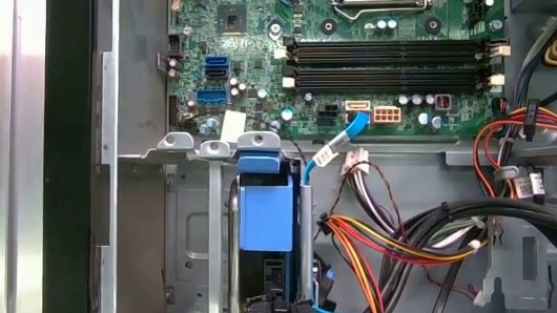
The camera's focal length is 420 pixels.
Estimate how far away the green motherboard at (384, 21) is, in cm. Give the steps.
True size: about 24.7 cm
Edge pixels: (169, 21), (503, 21)
Size in pixels = 503 - 169 = 334 px
Depth = focal length * true size / size in pixels = 420 * 24.7 / 334 = 31.1 cm
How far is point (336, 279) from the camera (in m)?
0.318
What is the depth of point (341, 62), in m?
0.303
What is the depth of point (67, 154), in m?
0.160
